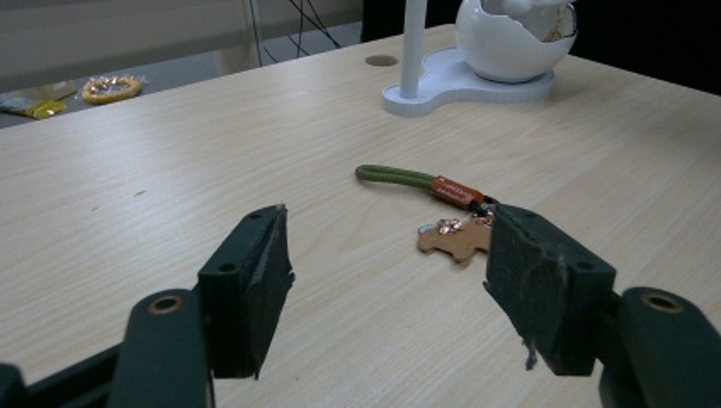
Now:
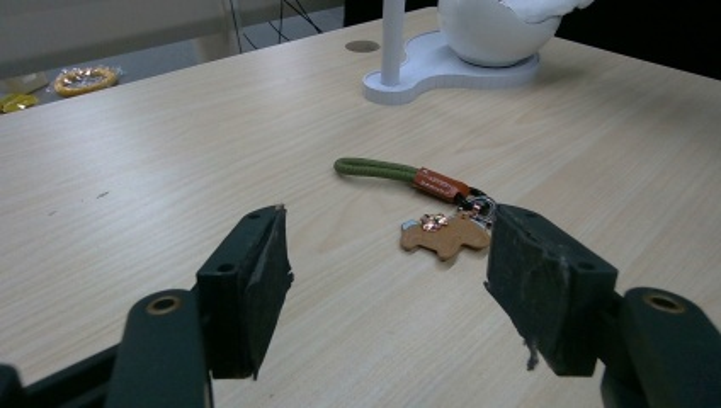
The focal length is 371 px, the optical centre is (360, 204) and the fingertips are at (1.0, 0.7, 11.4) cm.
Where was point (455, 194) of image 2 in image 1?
[470, 201]
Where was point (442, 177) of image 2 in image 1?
[459, 185]
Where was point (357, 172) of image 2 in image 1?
[377, 179]
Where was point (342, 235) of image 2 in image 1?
[362, 236]
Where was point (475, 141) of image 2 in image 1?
[489, 153]
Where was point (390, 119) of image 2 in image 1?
[408, 130]
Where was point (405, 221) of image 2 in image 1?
[422, 225]
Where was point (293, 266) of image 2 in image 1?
[299, 265]
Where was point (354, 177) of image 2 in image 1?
[374, 183]
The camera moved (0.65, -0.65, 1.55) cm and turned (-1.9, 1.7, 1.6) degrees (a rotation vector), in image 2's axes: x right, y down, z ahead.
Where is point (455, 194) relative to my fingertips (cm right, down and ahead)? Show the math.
Match in image 1: (470, 201)
Lens distortion: small
With the camera's turn undone = (470, 201) rotated by (1.9, -1.7, -1.6) degrees = (458, 186)
Shift in y = 186 - 194 = -8 px, too small to triangulate
Estimated depth: about 26.2 cm
Right of the camera = (x - centre x) * depth / focal length = (455 - 360) * 26.2 / 371 = 6.7 cm
Down from the camera = (y - centre y) * depth / focal length = (194 - 204) * 26.2 / 371 = -0.7 cm
From the fingertips = (right, down, depth) - fingertips = (6.7, -0.7, 26.2) - (1.0, 0.7, 11.4) = (5.7, -1.4, 14.8) cm
If I closed now, would that point be between the fingertips? no
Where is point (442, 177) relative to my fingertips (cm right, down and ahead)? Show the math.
Match in image 1: (459, 185)
Lens distortion: small
With the camera's turn undone = (459, 185) rotated by (1.9, -1.7, -1.6) degrees = (447, 170)
Shift in y = 170 - 177 = -7 px, too small to triangulate
Estimated depth: about 27.1 cm
Right of the camera = (x - centre x) * depth / focal length = (442 - 360) * 27.1 / 371 = 6.0 cm
Down from the camera = (y - centre y) * depth / focal length = (177 - 204) * 27.1 / 371 = -2.0 cm
From the fingertips = (right, down, depth) - fingertips = (6.0, -2.0, 27.1) - (1.0, 0.7, 11.4) = (5.0, -2.7, 15.7) cm
If I closed now, would that point be between the fingertips? no
